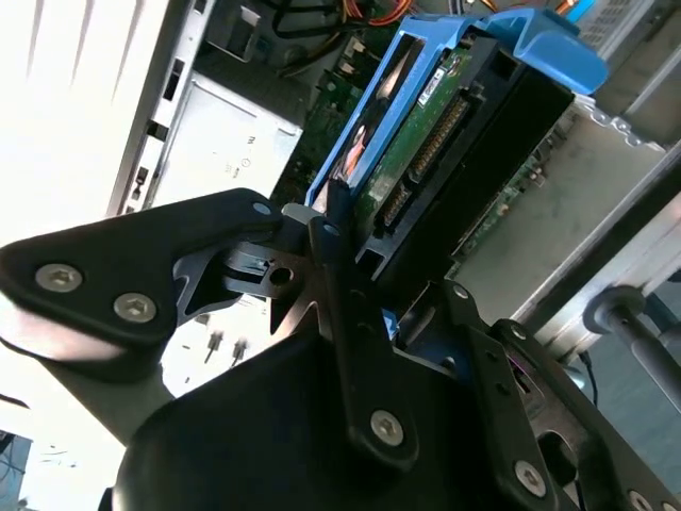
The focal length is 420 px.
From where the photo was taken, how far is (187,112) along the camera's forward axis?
279mm

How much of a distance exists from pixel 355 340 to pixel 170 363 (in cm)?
61.4

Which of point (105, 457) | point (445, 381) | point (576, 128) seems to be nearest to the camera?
point (105, 457)

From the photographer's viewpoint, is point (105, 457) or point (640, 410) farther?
point (640, 410)

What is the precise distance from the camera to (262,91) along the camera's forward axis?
0.31 m

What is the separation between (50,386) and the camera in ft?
0.21

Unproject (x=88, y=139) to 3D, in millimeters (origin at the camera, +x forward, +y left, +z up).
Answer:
(446, 268, 121)

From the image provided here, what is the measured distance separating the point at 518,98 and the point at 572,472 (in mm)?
90

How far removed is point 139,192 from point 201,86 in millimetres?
88

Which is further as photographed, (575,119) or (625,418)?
(625,418)

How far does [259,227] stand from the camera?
0.10 meters

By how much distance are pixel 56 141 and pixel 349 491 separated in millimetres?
514

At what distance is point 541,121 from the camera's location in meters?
0.11

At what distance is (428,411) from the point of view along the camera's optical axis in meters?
0.08

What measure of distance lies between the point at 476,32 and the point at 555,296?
285 mm

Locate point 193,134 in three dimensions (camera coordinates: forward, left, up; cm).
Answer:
(28.7, 10.0, 8.1)

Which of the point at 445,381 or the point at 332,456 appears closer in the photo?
the point at 332,456

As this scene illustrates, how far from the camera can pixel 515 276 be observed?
419mm

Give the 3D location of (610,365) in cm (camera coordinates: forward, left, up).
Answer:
(188.6, -122.5, -51.0)

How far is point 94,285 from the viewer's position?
0.227 feet

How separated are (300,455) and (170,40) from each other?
0.26m

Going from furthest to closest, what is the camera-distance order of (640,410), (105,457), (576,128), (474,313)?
(640,410) → (576,128) → (474,313) → (105,457)

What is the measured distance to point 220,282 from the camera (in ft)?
0.35
